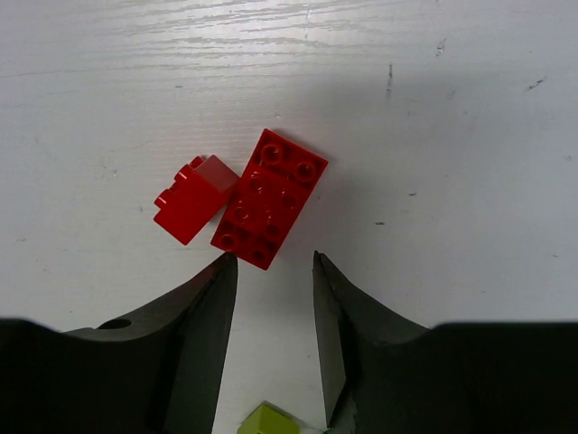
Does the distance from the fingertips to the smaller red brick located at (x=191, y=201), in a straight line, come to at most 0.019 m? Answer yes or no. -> No
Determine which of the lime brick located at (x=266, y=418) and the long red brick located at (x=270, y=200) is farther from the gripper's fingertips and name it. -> lime brick
